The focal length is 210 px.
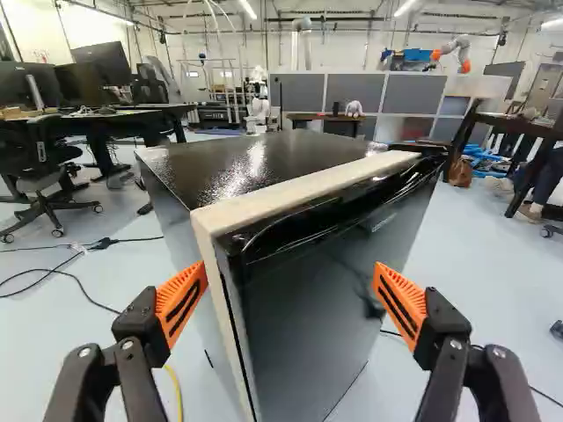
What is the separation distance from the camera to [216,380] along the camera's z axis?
2.485 feet

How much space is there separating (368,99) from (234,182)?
3539 mm

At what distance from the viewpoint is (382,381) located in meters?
0.759

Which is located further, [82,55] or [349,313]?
[82,55]

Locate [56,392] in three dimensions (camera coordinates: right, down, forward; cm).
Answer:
(-9.6, 7.2, 8.1)

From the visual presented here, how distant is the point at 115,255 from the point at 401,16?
325.01 inches

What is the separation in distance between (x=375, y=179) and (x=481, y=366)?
0.793 ft

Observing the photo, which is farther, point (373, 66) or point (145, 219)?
point (373, 66)

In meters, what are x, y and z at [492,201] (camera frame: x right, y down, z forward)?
(2.065, -0.177, 2.106)

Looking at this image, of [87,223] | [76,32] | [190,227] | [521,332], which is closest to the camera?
[190,227]

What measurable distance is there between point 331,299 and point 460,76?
4134 mm

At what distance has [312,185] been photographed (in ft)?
0.867

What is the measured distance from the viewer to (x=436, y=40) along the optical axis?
5679mm

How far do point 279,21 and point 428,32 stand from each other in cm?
411.6

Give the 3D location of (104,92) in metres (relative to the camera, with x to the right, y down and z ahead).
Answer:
(-1.506, -1.028, 1.668)

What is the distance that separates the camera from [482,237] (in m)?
1.576

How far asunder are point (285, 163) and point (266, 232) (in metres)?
0.186

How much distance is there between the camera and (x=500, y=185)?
218.2cm

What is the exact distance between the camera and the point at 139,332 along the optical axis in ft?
0.350

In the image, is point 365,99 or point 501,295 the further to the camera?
point 365,99

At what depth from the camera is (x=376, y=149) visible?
0.444 m

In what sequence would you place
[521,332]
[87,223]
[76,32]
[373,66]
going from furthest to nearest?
[373,66], [76,32], [87,223], [521,332]

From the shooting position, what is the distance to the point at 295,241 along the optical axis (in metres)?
0.201
